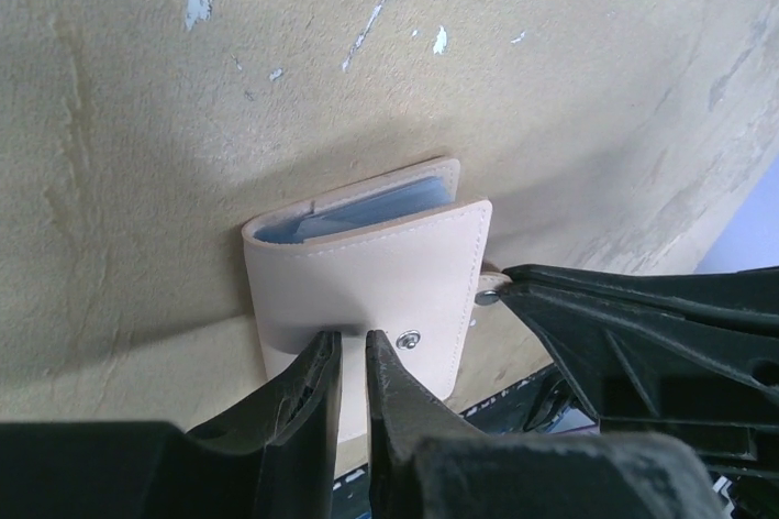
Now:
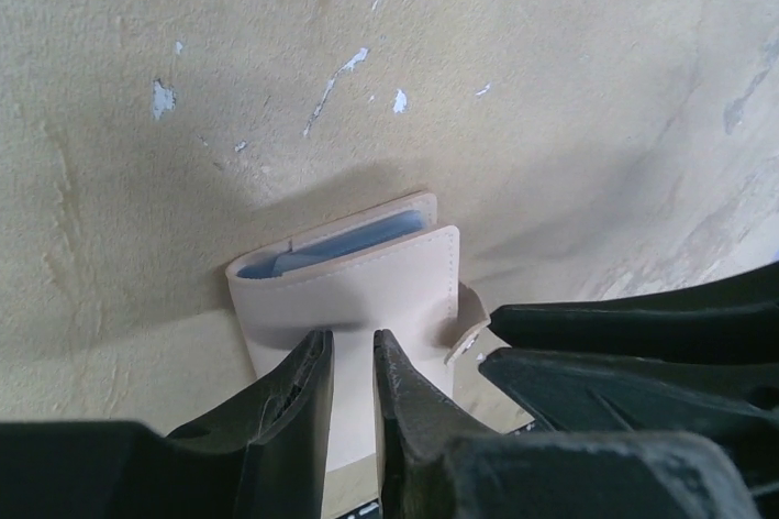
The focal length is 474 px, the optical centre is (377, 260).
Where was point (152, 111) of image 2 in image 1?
[183, 19]
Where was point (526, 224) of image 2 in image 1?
[533, 188]
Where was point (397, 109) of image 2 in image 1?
[436, 49]
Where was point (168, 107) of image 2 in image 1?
[202, 16]
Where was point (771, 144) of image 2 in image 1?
[739, 124]
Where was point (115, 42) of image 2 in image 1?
out of view
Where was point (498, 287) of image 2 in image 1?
[499, 251]
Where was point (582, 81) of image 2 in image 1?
[605, 40]
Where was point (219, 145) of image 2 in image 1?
[253, 71]
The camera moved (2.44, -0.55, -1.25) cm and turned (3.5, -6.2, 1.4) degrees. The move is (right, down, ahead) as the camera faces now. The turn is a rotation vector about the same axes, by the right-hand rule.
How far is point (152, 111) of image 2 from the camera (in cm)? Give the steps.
Match in image 1: (183, 19)
Lens distortion: small
Without the rotation = (183, 19) rotated by (-3.5, 6.2, -1.4) degrees = (240, 66)
Disparity in x = 240 − 152 = 88 px
Pixels from centre = 240 − 377 = -137 px
Depth = (focal length × move right − pixels from centre × move ahead) / disparity = (474 × 2.44 − (-137) × (-1.25)) / 88 = (1156.56 − 171.25) / 88 = 985.31 / 88 = 11.2 cm
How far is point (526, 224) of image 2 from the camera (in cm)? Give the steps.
Match in image 1: (533, 188)
Lens distortion: small
Without the rotation = (533, 188) rotated by (-3.5, 6.2, -1.4) degrees = (589, 210)
Disparity in x = 589 − 526 = 63 px
Pixels from centre = 589 − 377 = 212 px
Depth = (focal length × move right − pixels from centre × move ahead) / disparity = (474 × 2.44 − 212 × (-1.25)) / 63 = (1156.56 − (-265)) / 63 = 1421.56 / 63 = 22.6 cm
